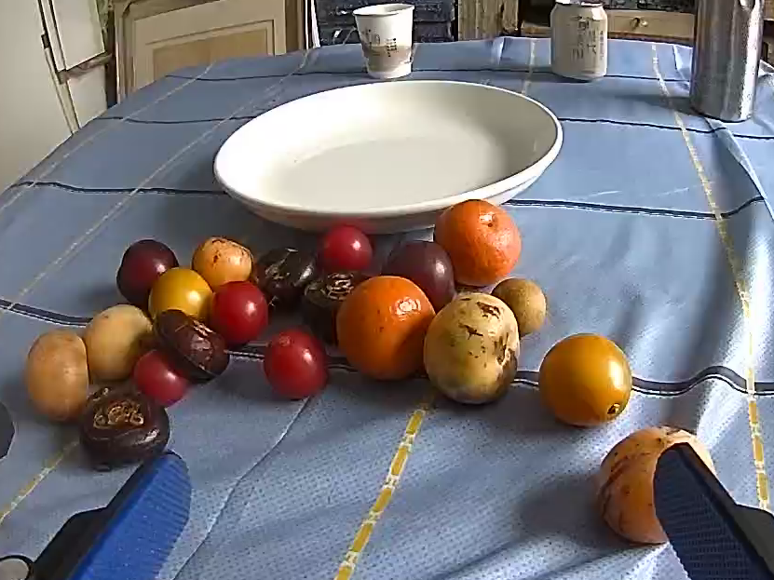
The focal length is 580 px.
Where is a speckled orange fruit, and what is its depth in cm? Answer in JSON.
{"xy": [387, 316], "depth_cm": 24.2}
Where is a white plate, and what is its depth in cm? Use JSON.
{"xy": [376, 156], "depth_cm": 44.8}
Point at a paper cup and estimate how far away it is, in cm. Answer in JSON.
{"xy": [382, 21], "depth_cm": 61.2}
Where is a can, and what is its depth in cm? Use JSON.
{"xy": [578, 21], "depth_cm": 56.1}
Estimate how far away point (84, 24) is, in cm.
138.1
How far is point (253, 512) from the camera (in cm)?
19.6
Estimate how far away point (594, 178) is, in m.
0.411
